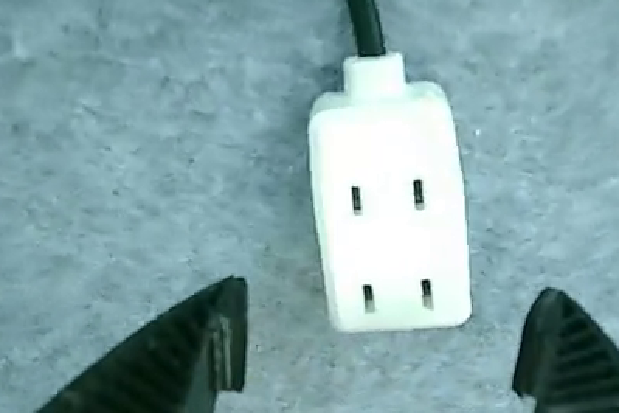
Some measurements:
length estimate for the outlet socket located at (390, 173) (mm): 57
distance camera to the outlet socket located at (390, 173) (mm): 138
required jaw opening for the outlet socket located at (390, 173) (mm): 30
